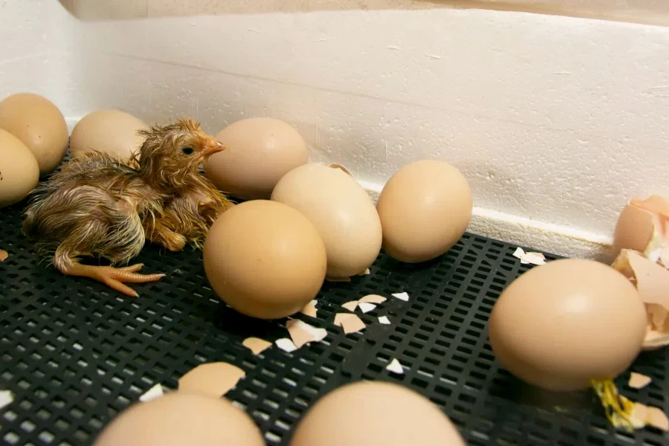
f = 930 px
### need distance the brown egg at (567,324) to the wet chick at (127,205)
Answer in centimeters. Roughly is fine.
19

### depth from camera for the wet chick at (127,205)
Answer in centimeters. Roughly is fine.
39

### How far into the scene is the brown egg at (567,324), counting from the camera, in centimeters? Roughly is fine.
32

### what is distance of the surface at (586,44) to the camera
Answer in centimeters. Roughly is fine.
39

